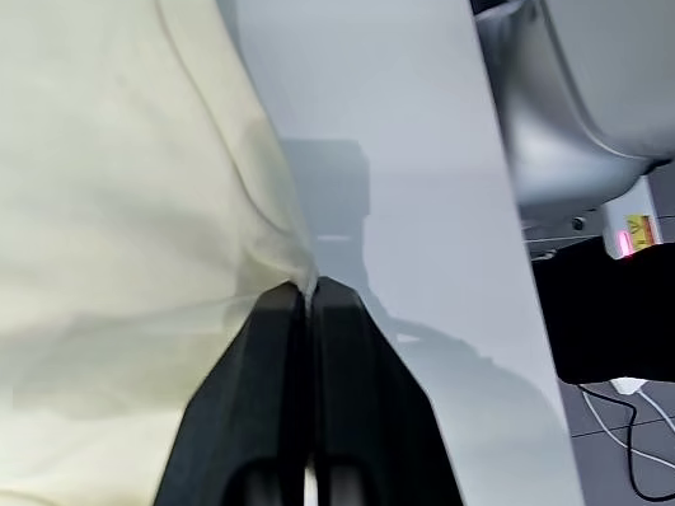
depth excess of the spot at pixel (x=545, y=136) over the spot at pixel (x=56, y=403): 3.0 in.
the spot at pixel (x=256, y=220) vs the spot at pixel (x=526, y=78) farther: The spot at pixel (x=526, y=78).
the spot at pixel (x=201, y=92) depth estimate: 5.0 in.
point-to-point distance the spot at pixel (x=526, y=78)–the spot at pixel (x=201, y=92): 5.3 in.
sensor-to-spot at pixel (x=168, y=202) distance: 4.6 in.
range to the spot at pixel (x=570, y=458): 5.0 in.
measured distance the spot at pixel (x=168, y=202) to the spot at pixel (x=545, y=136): 6.3 in.
